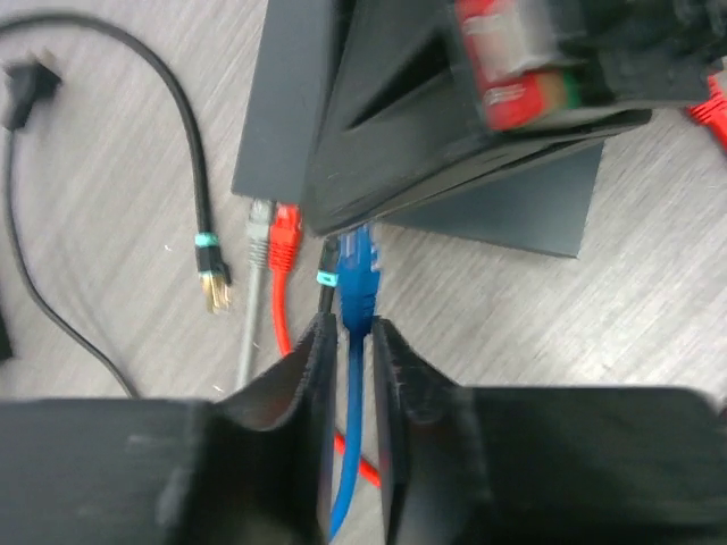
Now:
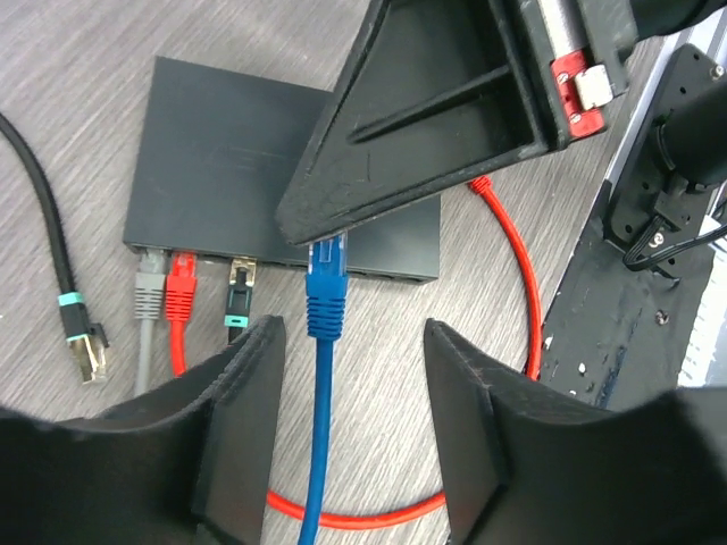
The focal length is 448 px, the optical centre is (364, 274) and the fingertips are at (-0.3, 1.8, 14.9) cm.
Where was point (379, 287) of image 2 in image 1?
[506, 256]
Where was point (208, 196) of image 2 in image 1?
[307, 146]
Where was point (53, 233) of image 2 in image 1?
[197, 179]
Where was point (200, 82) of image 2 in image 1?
[308, 17]
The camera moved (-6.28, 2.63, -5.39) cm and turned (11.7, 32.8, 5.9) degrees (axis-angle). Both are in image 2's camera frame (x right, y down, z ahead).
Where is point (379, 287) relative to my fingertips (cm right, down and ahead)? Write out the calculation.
Match in image 1: (506, 256)
Lens distortion: small
Without the rotation = (506, 256) rotated by (-11.7, -32.8, -5.9) degrees = (244, 349)
Disparity in x = 244 - 379 = -135 px
Pixels from centre = 244 - 364 = -120 px
Depth = (focal length * move right - pixels from centre * move ahead) / disparity = (448 * (-6.28) - (-120) * (-5.39)) / (-135) = (-2813.44 - 646.8) / (-135) = -3460.24 / (-135) = 25.6 cm
Right of the camera = (x - centre x) * depth / focal length = (379 - 364) * 25.6 / 448 = 0.9 cm
Down from the camera = (y - centre y) * depth / focal length = (287 - 274) * 25.6 / 448 = 0.7 cm
Offset = (right, down, depth) - fingertips = (0.9, 0.7, 25.6) - (-0.3, 1.8, 14.9) = (1.2, -1.1, 10.7) cm
Between the fingers? no
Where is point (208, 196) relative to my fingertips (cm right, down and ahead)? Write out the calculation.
Match in image 1: (307, 146)
Lens distortion: small
Without the rotation = (307, 146) rotated by (-11.7, -32.8, -5.9) degrees = (-16, 244)
Disparity in x = -16 - 208 = -224 px
Pixels from centre = -16 - 364 = -380 px
Depth = (focal length * move right - pixels from centre * move ahead) / disparity = (448 * (-6.28) - (-380) * (-5.39)) / (-224) = (-2813.44 - 2048.2) / (-224) = -4861.64 / (-224) = 21.7 cm
Right of the camera = (x - centre x) * depth / focal length = (208 - 364) * 21.7 / 448 = -7.6 cm
Down from the camera = (y - centre y) * depth / focal length = (196 - 274) * 21.7 / 448 = -3.8 cm
Offset = (right, down, depth) - fingertips = (-7.6, -3.8, 21.7) - (-0.3, 1.8, 14.9) = (-7.3, -5.6, 6.8) cm
Between the fingers? no
